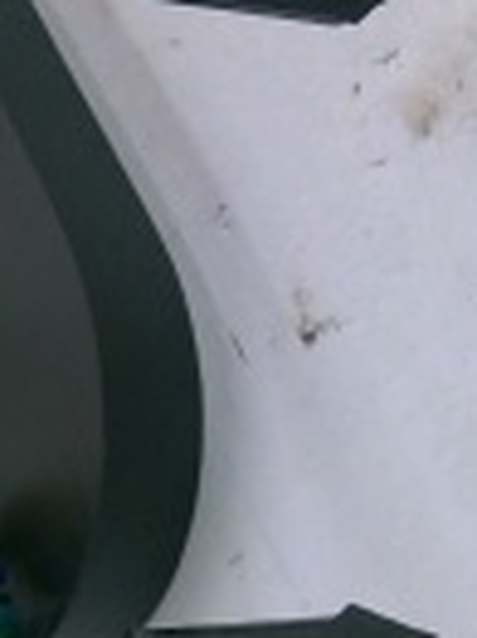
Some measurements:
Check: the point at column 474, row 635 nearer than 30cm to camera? Yes
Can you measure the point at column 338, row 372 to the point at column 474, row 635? Roughly 6.1cm in a straight line.
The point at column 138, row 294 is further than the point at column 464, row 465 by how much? About 5.1cm.
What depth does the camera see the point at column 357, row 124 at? The depth is 22.4cm.
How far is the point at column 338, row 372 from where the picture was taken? Roughly 22.7cm.
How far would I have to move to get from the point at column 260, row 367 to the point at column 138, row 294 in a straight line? It comes to 3.5cm.
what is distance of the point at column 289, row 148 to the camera 23.9cm, roughly.
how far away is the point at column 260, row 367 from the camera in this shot Its depth is about 24.4cm.
